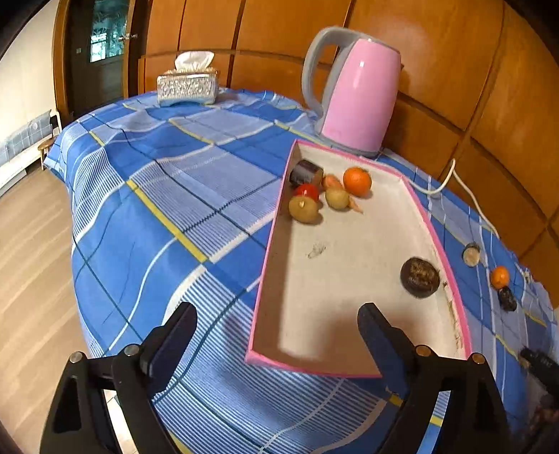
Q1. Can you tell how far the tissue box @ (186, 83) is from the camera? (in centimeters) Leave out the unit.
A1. 45.6

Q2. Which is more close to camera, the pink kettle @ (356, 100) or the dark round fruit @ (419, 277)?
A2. dark round fruit

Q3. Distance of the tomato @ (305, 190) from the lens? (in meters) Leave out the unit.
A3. 0.227

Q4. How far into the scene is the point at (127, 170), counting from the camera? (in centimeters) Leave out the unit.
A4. 23.8

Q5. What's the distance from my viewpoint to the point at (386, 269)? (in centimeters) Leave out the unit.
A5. 19.9

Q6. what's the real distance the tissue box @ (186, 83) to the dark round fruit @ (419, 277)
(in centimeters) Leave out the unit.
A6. 63.8

